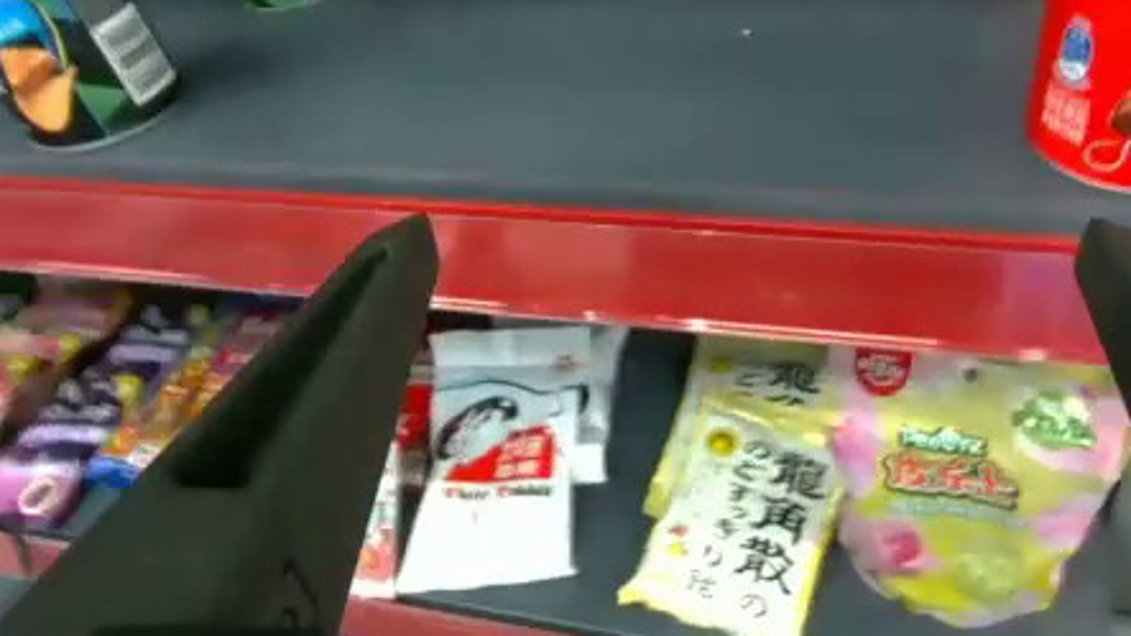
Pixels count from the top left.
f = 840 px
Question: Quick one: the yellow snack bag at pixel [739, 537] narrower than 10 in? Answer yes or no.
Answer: yes

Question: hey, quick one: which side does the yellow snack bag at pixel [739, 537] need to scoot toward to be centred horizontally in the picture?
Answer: left

